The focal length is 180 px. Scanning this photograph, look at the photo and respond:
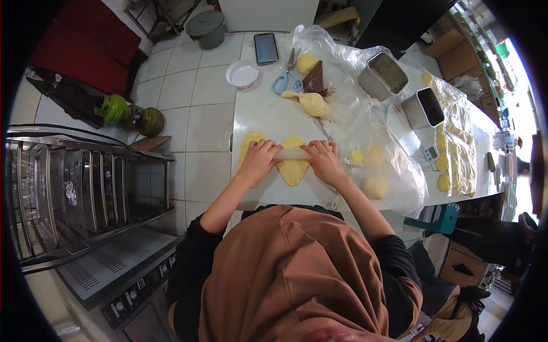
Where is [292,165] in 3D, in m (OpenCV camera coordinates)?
(0.052, -0.024, 0.490)

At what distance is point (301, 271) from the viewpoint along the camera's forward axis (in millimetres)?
175

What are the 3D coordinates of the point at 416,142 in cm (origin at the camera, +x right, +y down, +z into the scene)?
(51.4, -11.5, 47.8)

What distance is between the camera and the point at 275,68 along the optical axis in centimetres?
48.0

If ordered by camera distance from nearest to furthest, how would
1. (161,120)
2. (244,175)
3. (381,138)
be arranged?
(244,175)
(381,138)
(161,120)

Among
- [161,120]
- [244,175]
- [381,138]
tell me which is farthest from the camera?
[161,120]

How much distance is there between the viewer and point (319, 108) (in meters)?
0.451

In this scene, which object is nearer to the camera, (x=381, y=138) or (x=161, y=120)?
(x=381, y=138)

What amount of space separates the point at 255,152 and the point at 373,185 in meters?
0.340

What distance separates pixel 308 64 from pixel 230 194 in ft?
1.462

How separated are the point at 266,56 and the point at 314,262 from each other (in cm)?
57.9

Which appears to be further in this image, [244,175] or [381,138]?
[381,138]

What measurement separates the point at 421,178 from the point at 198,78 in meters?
1.728

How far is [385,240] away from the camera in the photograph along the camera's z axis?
12.79 inches

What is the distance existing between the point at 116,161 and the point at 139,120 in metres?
0.564

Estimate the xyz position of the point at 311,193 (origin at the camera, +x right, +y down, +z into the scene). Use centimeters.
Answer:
(10.8, 5.4, 50.6)

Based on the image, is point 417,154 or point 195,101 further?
point 195,101

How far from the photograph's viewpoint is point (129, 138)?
133.3 centimetres

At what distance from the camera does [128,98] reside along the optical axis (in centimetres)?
125.0

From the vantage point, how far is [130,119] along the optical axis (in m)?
1.050

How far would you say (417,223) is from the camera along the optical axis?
1237 mm

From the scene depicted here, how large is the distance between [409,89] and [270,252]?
764 mm

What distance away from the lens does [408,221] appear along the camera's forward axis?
1.278 metres
